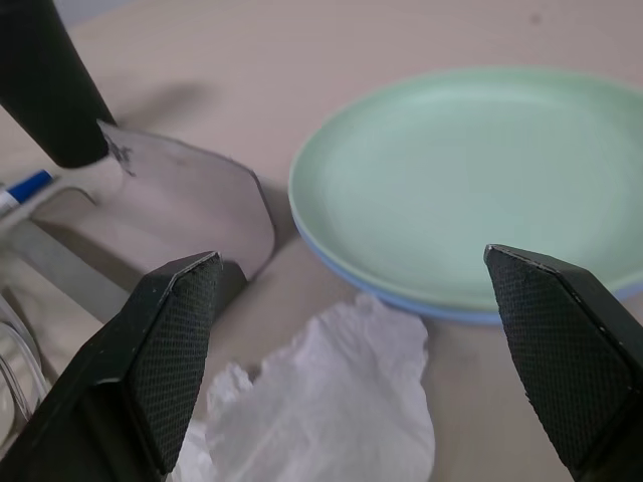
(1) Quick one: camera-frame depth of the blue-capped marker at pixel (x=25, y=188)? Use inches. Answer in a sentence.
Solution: In this image, the depth of the blue-capped marker at pixel (x=25, y=188) is roughly 12.4in.
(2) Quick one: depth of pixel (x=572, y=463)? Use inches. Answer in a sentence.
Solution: In this image, the depth of pixel (x=572, y=463) is roughly 2.7in.
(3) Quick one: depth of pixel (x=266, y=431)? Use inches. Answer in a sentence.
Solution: In this image, the depth of pixel (x=266, y=431) is roughly 5.9in.
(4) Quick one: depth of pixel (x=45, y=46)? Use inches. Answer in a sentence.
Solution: In this image, the depth of pixel (x=45, y=46) is roughly 10.4in.
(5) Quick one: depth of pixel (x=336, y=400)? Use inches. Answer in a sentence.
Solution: In this image, the depth of pixel (x=336, y=400) is roughly 6.1in.
